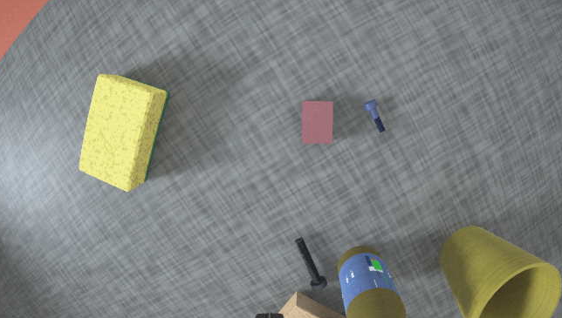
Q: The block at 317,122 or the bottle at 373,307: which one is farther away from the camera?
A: The block
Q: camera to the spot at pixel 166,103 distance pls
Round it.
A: 27 cm
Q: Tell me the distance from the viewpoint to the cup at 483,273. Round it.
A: 20 cm
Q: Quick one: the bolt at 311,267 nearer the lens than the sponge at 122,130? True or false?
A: False
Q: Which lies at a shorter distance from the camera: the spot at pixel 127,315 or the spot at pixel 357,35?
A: The spot at pixel 357,35
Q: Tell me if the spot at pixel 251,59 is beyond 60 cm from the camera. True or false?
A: False
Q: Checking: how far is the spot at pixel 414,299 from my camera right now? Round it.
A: 29 cm
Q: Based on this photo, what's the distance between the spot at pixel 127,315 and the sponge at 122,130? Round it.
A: 22 cm
